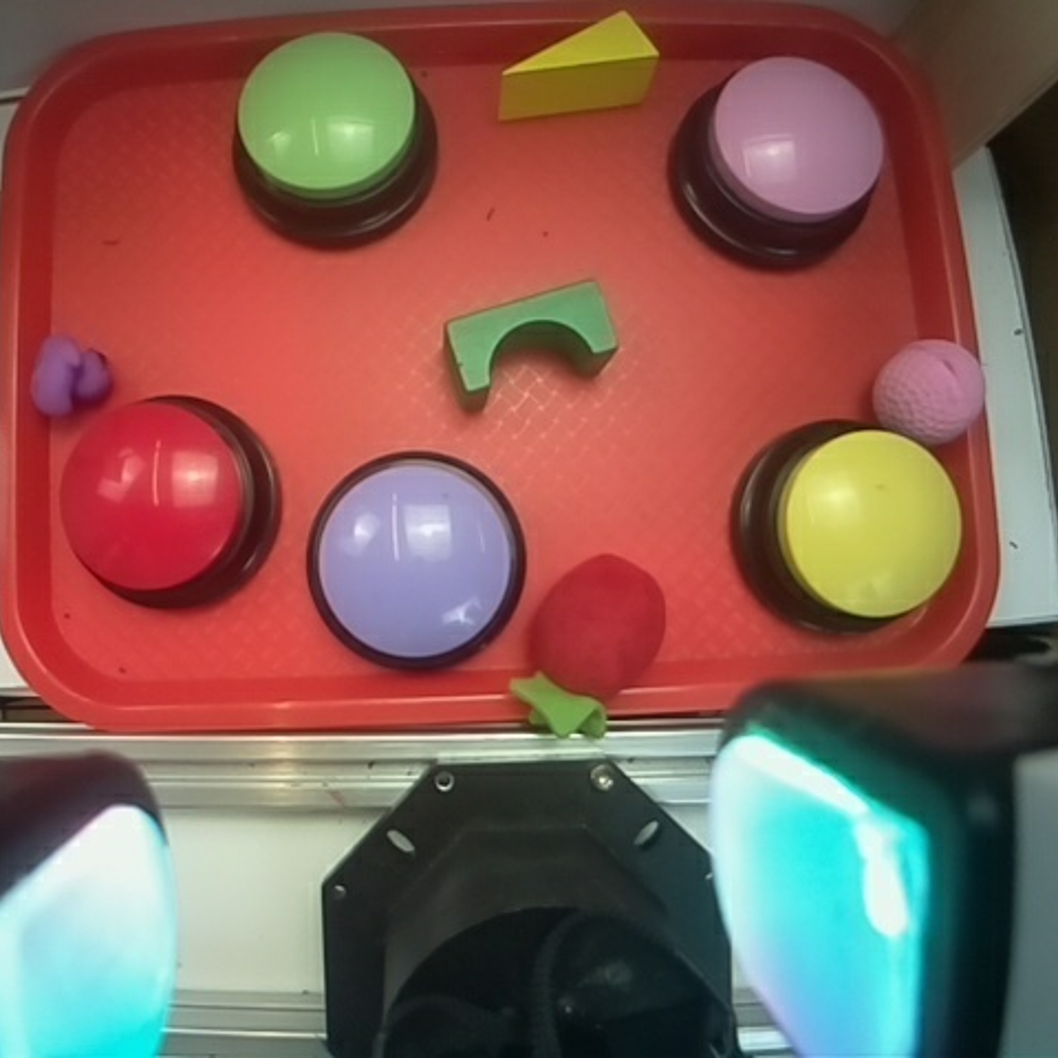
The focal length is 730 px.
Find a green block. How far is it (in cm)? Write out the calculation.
Location: (534, 340)
Edge pixels: (453, 365), (612, 320)
Size in the image = sqrt((612 - 453)**2 + (365 - 320)**2) = 165 px
Actual size ~ 6.3 cm
Depth = focal length * actual size / size in the image = 730 * 6.3 / 165 = 27.9 cm
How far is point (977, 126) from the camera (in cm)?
28.7
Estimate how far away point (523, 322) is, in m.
0.275
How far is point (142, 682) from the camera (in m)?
0.298
